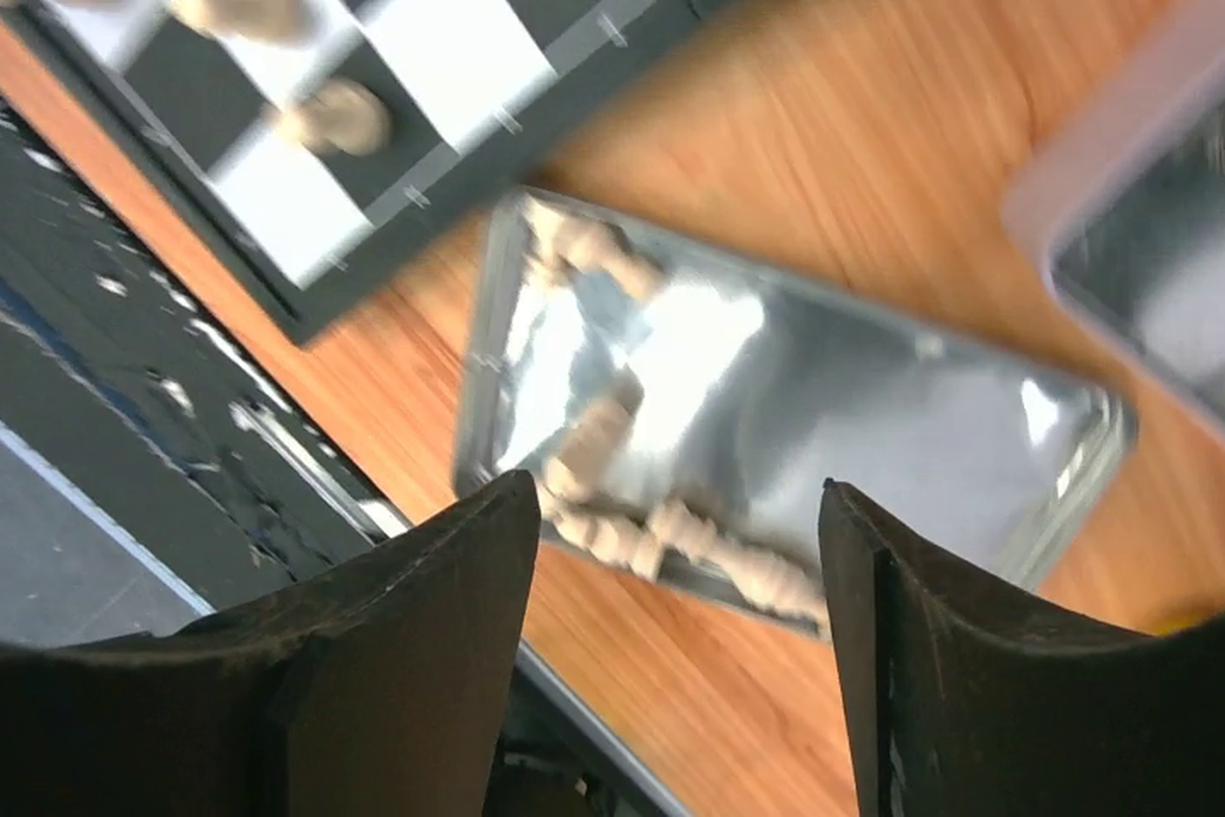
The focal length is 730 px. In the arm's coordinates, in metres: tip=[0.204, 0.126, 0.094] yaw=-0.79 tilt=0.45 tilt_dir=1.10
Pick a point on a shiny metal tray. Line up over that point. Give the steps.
Shiny metal tray: at (803, 390)
Spot straight below the gripper: (727, 345)
Gap right in the picture ≈ 0.024 m
Gap up in the picture ≈ -0.014 m
Picture right, in the arm's axes = (cos(yaw), sin(yaw)) = (cos(-0.79), sin(-0.79)) = (0.704, -0.710)
Picture up, in the arm's axes = (-sin(yaw), cos(yaw)) = (0.710, 0.704)
Move = gap right · picture right + gap up · picture up = 0.024 · (0.704, -0.710) + (-0.014) · (0.710, 0.704) = (0.007, -0.027) m
Target = tip + move = (0.204, 0.126) + (0.007, -0.027) = (0.211, 0.099) m
Distance to move = √(0.007² + (-0.027)²) = 0.028 m
Lined up before the move (within 0.02 m)? 0.028 ≥ 0.02, so no
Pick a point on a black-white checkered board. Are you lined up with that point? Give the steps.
Black-white checkered board: at (487, 72)
Spot straight below the gripper: (727, 345)
Gap right in the picture ≈ -0.057 m
Gap up in the picture ≈ 0.078 m
Picture right, in the arm's axes = (cos(yaw), sin(yaw)) = (cos(-0.79), sin(-0.79)) = (0.704, -0.710)
Picture up, in the arm's axes = (-sin(yaw), cos(yaw)) = (0.710, 0.704)
Move = gap right · picture right + gap up · picture up = -0.057 · (0.704, -0.710) + 0.078 · (0.710, 0.704) = (0.015, 0.095) m
Target = tip + move = (0.204, 0.126) + (0.015, 0.095) = (0.219, 0.221) m
Distance to move = √(0.015² + 0.095²) = 0.096 m
Lined up (within 0.02 m)? 0.096 ≥ 0.02, so no
